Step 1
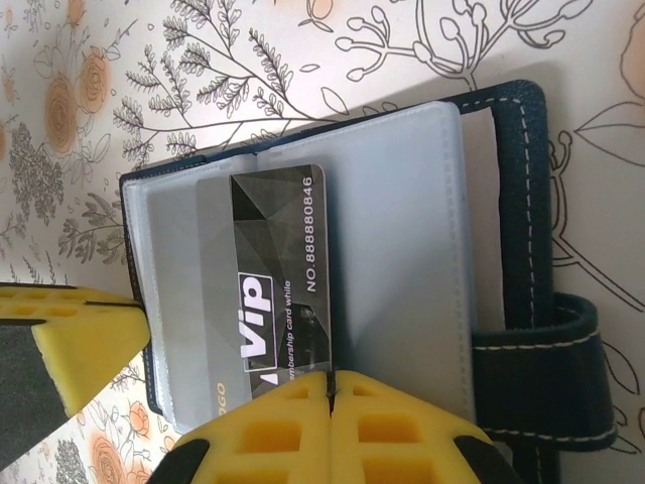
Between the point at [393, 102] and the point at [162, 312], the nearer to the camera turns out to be the point at [393, 102].
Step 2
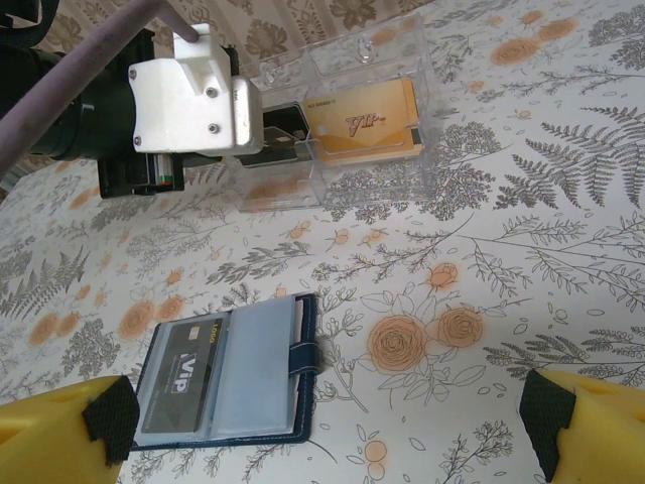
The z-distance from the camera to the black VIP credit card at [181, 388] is 29.3 centimeters.
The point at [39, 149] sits 21.6 centimeters from the camera.
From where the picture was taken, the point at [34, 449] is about 6.3 centimeters away.
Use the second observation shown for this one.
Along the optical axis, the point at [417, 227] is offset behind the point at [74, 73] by 20.6 centimeters.
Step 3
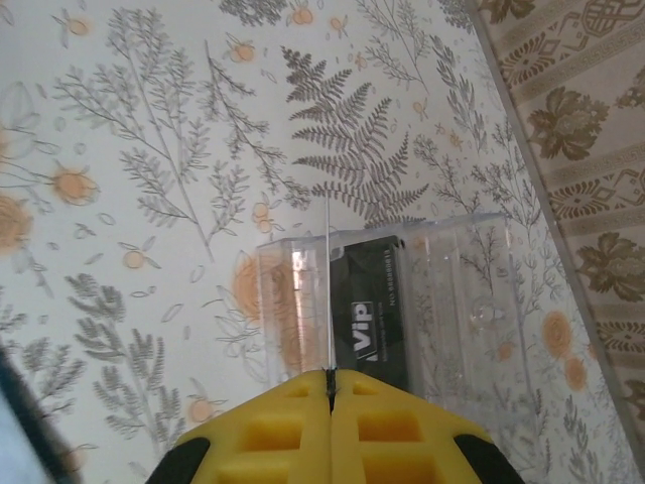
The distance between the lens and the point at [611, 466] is 35.3 centimeters.
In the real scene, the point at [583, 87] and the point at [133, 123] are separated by 36.0 centimeters, point to point.
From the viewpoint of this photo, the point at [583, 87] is 33.9 centimeters away.
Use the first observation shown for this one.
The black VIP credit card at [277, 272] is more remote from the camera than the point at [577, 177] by 2.6 centimeters.
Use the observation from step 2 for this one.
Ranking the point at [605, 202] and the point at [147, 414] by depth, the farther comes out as the point at [147, 414].
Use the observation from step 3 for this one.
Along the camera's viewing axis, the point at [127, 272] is 20.8 centimeters out.
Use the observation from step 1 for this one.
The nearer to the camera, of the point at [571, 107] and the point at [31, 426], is the point at [571, 107].
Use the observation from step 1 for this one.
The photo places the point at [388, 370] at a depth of 8.7 centimeters.
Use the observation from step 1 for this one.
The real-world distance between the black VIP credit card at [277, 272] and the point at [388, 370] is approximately 3.6 centimeters.
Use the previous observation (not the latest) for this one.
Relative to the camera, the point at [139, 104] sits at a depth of 23.1 centimeters.
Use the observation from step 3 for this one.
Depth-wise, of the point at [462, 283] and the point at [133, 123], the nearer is the point at [133, 123].
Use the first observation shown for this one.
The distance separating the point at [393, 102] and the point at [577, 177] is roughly 4.4 centimeters.
